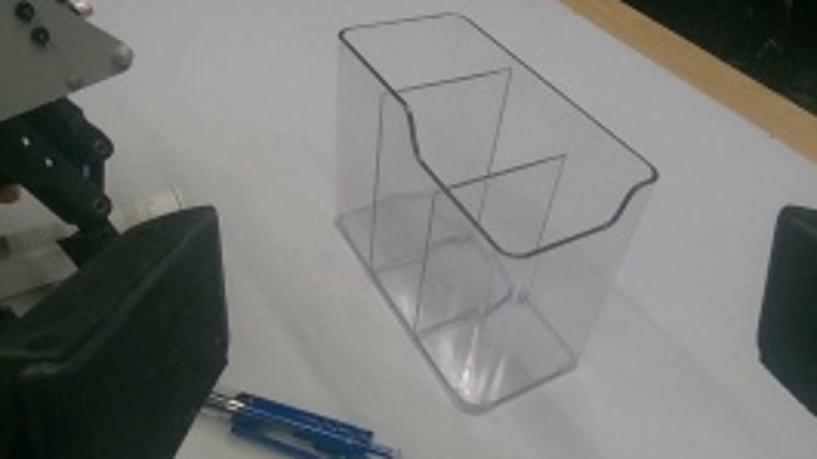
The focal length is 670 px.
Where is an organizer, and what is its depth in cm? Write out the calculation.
Pixel: (491, 189)
Edge pixels: (340, 114), (594, 315)
Size in the image = sqrt((594 - 340)^2 + (315 - 114)^2) = 324 px
Real size: about 12.9 cm
Distance from the camera = focal length * real size / size in the image = 670 * 12.9 / 324 = 26.7 cm
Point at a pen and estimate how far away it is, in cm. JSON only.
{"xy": [297, 432], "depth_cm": 23.3}
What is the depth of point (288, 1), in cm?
52.0
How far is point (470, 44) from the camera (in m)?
0.29
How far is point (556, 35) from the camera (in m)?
0.52
